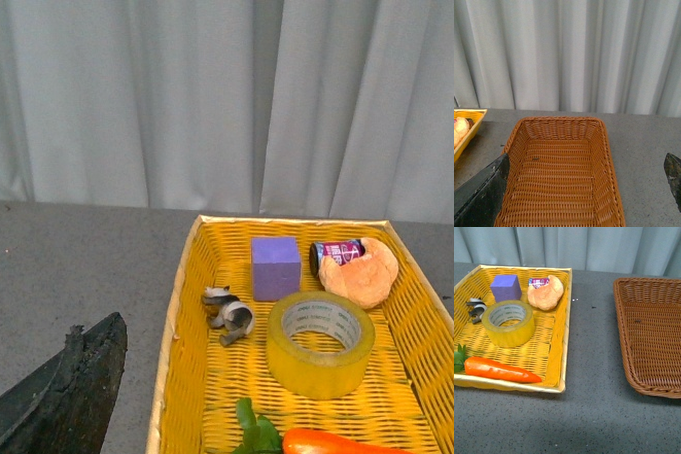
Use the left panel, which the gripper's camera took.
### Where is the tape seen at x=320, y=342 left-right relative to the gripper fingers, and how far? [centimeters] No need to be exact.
6 cm to the right

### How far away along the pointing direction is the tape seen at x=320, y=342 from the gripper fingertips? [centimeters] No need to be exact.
about 28 cm

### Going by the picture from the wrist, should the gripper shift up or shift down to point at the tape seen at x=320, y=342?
down

